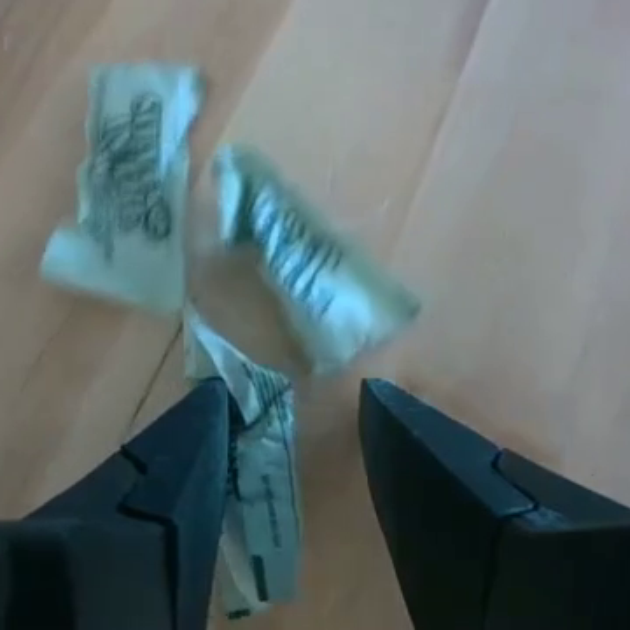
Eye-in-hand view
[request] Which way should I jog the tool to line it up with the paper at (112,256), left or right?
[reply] Looks like left.
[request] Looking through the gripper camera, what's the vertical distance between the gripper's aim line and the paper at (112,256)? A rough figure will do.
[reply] Offset is 3 cm up.
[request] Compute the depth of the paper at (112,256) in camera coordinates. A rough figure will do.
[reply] I'd estimate 11 cm.
